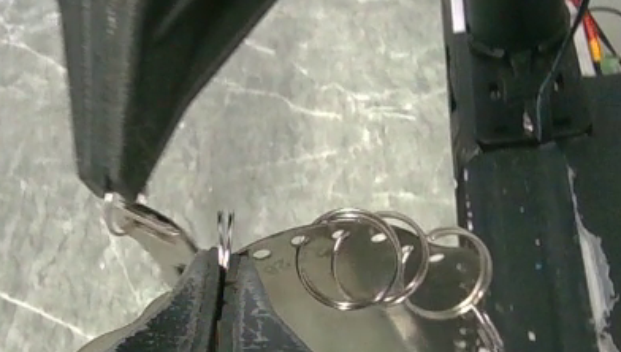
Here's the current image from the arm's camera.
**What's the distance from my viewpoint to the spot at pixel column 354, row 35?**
about 56.1 cm

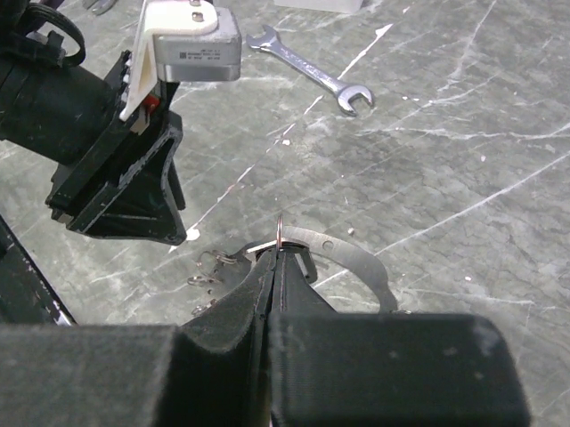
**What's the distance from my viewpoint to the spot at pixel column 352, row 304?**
about 30.6 cm

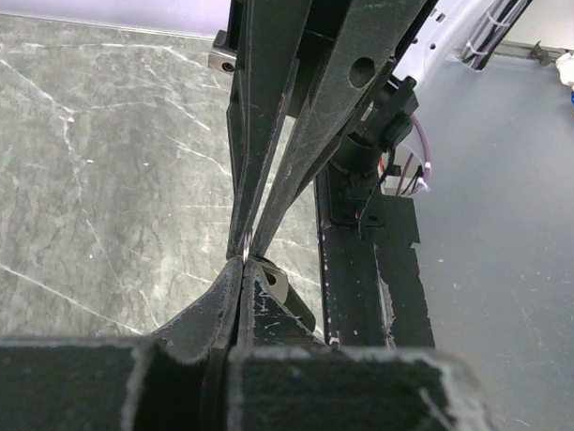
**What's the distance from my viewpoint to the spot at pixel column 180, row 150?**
about 51.3 cm

